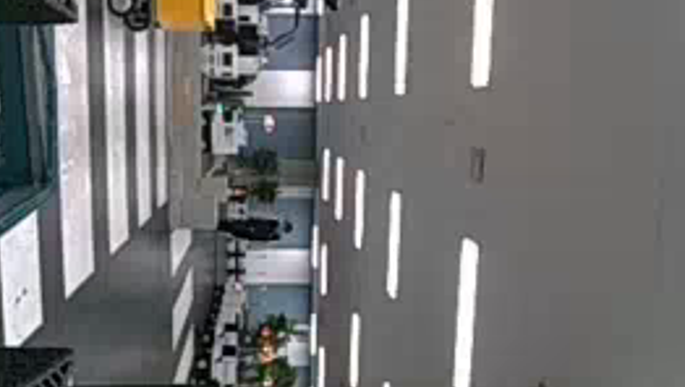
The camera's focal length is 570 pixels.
Q: Check whether pixel (683,226) lies at a greater depth than pixel (351,375).
A: No.
Q: Check whether pixel (145,315) lies at a greater depth than pixel (401,113).
A: No.
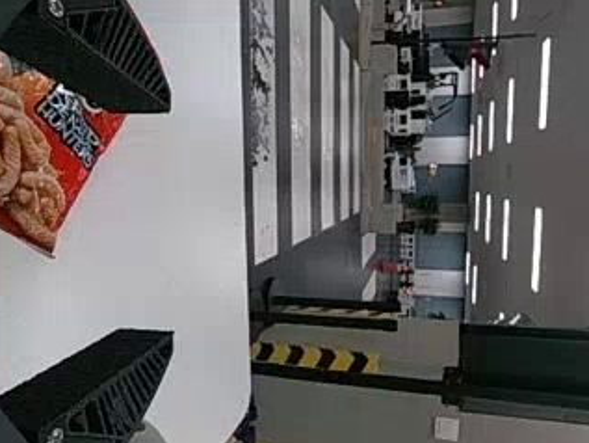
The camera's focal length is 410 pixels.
Q: Check whether pixel (392,62) lies at a greater depth than pixel (513,166).
A: No.
Q: Check whether pixel (314,255) lies at a greater depth than pixel (300,69).
A: Yes.
